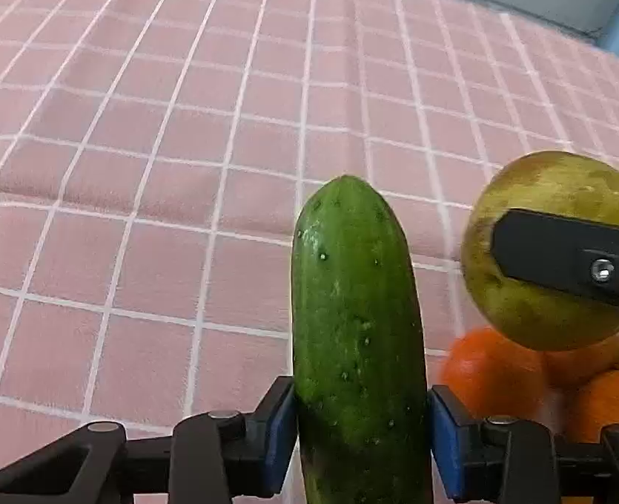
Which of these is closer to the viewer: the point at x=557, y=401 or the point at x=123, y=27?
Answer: The point at x=557, y=401
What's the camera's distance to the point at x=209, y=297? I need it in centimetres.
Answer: 25.7 centimetres
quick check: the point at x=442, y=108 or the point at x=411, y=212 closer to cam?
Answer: The point at x=411, y=212
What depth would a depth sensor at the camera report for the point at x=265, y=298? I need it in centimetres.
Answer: 26.3 centimetres
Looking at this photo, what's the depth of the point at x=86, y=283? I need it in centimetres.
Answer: 24.6 centimetres
